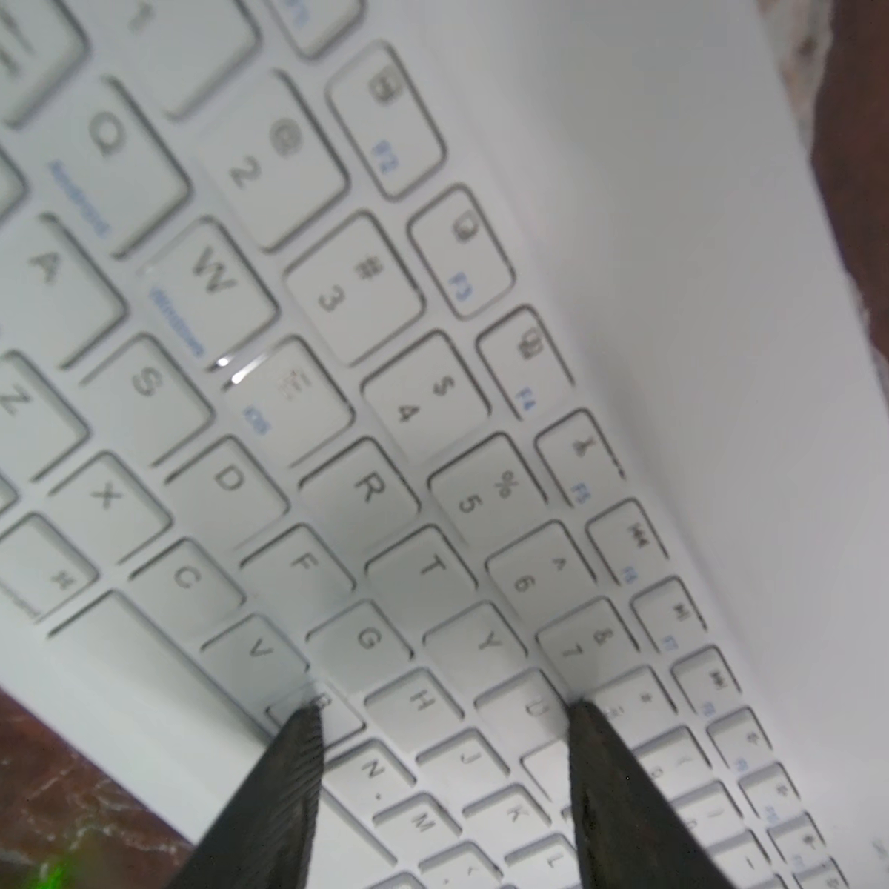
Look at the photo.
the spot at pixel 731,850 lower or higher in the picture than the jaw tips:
Lower.
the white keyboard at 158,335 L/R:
Left.
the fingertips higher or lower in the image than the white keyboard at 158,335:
Lower.
